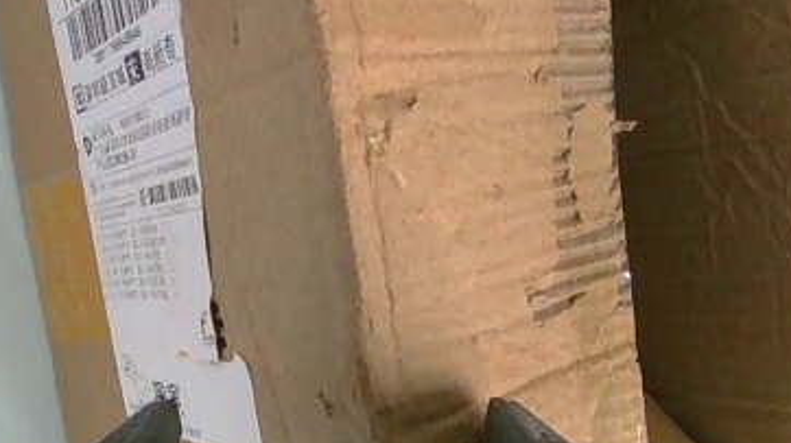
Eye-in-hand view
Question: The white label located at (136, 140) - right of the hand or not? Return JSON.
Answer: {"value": false}

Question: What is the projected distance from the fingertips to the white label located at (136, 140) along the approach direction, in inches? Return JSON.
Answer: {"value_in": 2.2}

